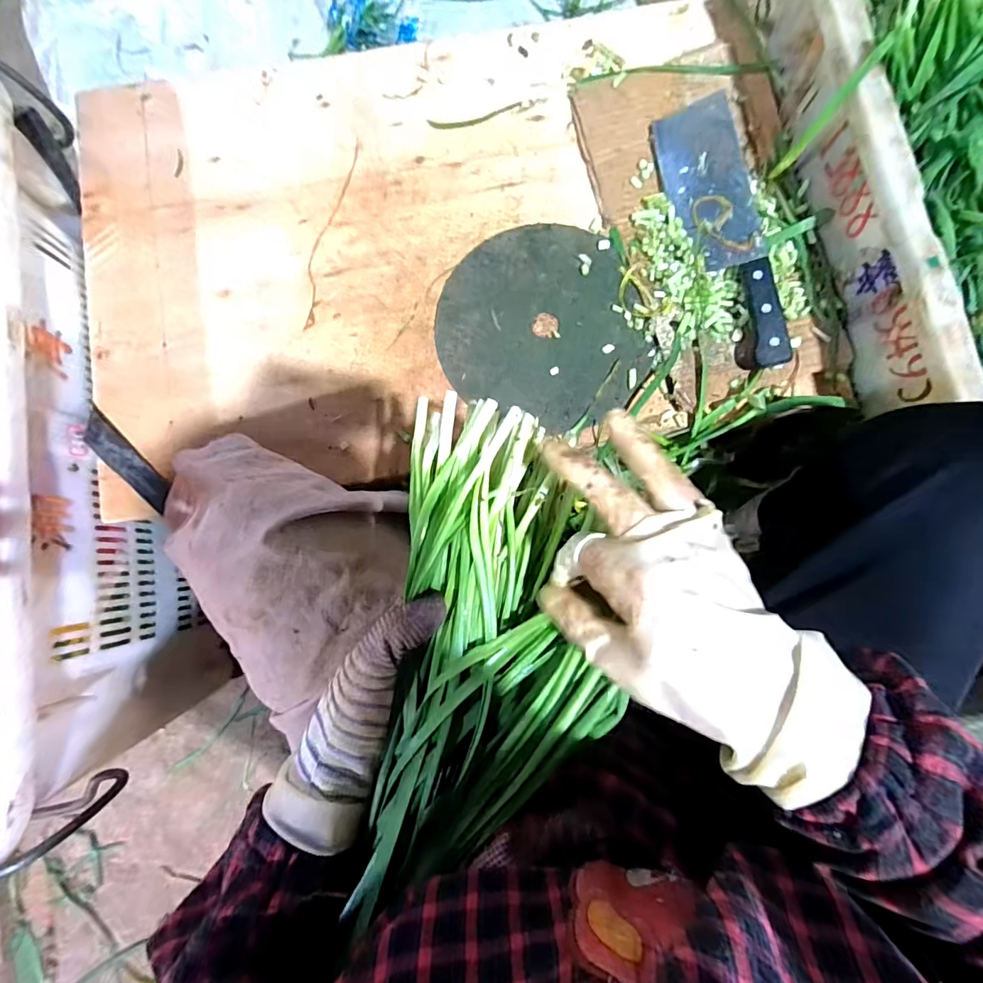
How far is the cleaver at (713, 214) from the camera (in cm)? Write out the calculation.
Edge pixels: (685, 107), (759, 371)
Physical span ≈ 26.2 cm
Span in pixels = √((759 - 685)² + (371 - 107)²) = 274 px
Focal length ≈ 460 px
Distance = focal length · physical span / span in pixels = 460 · 26.2 / 274 = 44.0 cm
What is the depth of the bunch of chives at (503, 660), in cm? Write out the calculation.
Edge pixels: (448, 393), (373, 918)
Physical span ≈ 31.4 cm
Span in pixels = √((448 - 373)² + (918 - 393)²) = 530 px
Distance = focal length · physical span / span in pixels = 460 · 31.4 / 530 = 27.3 cm
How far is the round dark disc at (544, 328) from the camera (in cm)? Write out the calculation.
Edge pixels: (434, 344), (651, 345)
Physical span ≈ 21.2 cm
Span in pixels = √((651 - 434)² + (345 - 344)²) = 217 px
Distance = focal length · physical span / span in pixels = 460 · 21.2 / 217 = 44.9 cm
